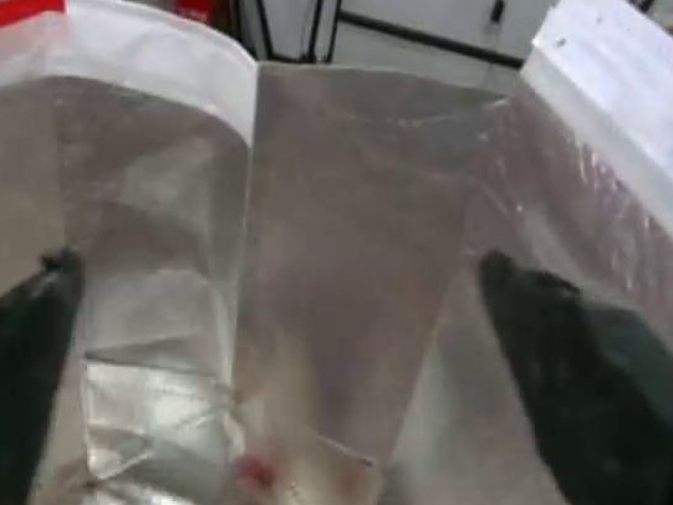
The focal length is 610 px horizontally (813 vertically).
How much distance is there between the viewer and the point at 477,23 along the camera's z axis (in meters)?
2.890

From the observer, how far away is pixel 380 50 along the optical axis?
2.905 metres

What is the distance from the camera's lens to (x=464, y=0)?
284.5cm

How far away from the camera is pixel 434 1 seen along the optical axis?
285.0 centimetres

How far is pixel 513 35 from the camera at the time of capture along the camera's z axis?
2.914m
